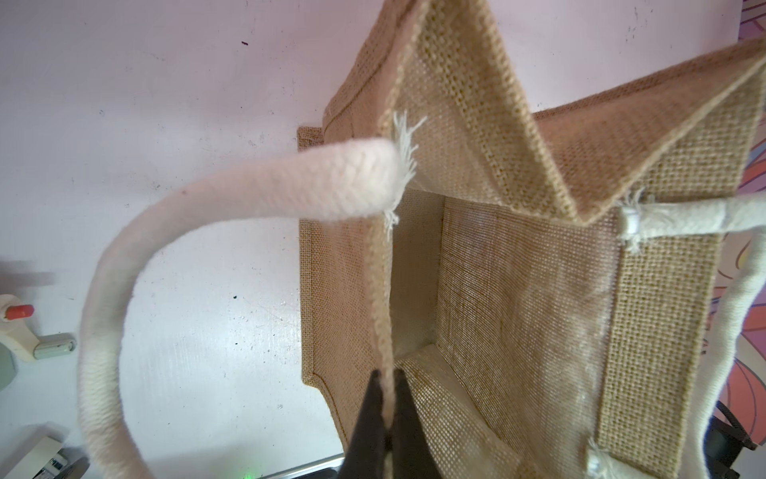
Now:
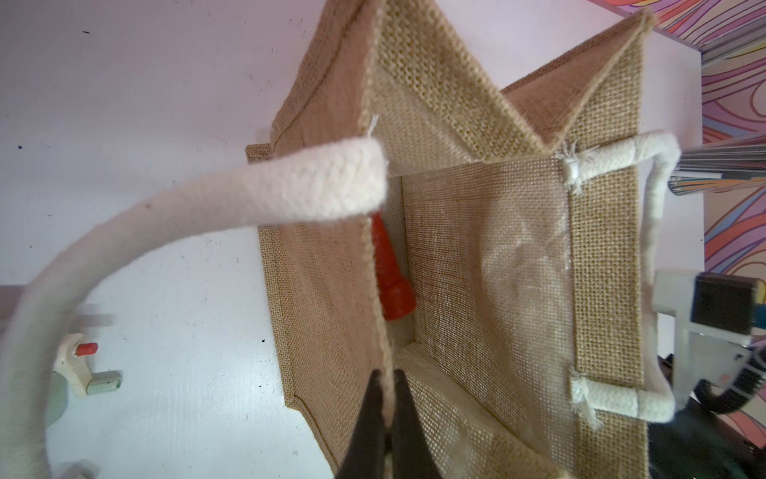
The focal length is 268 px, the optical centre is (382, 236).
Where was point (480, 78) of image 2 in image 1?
moved
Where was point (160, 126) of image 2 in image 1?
[69, 36]
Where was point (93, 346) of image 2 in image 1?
[28, 308]
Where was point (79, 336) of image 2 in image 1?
[8, 297]
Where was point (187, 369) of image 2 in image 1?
[151, 328]
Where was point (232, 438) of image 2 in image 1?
[210, 394]
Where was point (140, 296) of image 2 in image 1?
[80, 251]
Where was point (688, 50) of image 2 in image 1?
out of view
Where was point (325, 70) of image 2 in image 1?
moved
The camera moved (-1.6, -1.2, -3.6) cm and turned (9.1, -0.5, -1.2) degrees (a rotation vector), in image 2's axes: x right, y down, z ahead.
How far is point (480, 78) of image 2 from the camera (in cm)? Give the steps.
Same point in image 1: it moved, so can't triangulate
Estimated depth ~ 8.4 cm
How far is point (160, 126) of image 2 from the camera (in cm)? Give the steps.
Same point in image 1: (69, 36)
Lens distortion: small, but non-square pixels can throw off triangulation
Estimated depth ~ 25.6 cm
